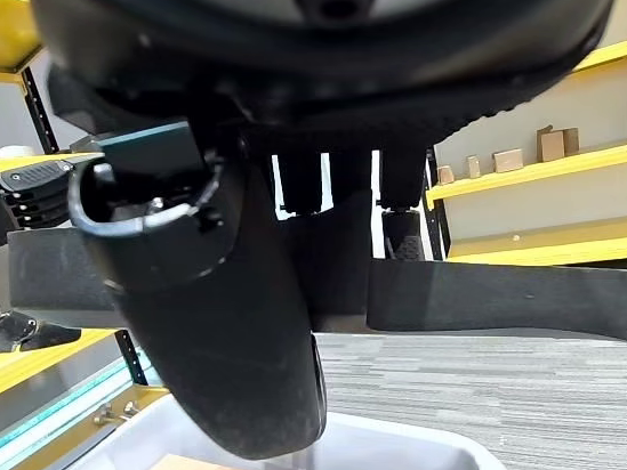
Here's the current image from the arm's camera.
If you measured from the camera, would the point at (429, 369) or the point at (551, 379) be closer?
Answer:
The point at (551, 379)
Estimate the distance that separates the point at (200, 374) and the point at (85, 300).
Answer:
~2.4 in
Which of the two, the point at (85, 300) or the point at (583, 350), is further from the camera?
Answer:
The point at (583, 350)
Find the distance between the point at (316, 288) and the camera.
Answer:
~3.6 in
please estimate depth for the point at (200, 374)
Answer:
~2.8 in
Depth estimate for the point at (491, 324), please.
Answer:
~3.7 in
